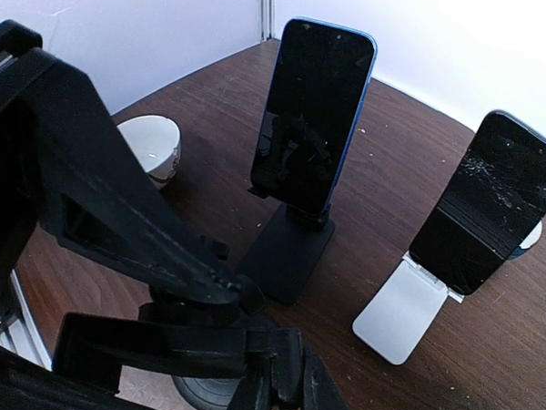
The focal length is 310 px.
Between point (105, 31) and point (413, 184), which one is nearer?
point (413, 184)

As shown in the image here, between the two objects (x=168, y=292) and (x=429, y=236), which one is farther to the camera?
(x=429, y=236)

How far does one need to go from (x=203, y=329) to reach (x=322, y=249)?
0.261 m

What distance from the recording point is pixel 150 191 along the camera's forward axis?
0.232 ft

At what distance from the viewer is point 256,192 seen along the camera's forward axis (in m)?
0.265

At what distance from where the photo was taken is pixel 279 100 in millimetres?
226

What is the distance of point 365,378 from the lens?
0.251 meters

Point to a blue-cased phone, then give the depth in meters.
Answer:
[312,114], 0.218 meters

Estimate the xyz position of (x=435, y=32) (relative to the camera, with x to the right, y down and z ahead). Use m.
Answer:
(0.298, -0.318, 0.452)

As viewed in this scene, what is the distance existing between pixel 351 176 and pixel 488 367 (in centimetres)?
29.7

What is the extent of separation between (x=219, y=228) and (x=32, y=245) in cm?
27.3

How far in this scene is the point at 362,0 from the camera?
0.512 metres

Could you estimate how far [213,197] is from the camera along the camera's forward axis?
0.385 metres

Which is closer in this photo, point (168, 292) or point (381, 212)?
point (168, 292)

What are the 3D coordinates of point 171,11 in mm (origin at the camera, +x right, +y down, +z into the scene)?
(-208, -390, 518)

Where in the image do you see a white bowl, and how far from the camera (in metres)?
(149, 145), 0.399 metres

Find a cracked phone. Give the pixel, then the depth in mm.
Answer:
(495,204), 172 mm

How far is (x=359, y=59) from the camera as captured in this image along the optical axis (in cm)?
18.6

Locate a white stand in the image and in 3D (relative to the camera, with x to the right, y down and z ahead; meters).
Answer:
(399, 313), at (0.128, 0.111, 0.284)

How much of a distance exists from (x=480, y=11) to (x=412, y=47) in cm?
16.1

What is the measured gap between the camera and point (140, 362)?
0.289 feet
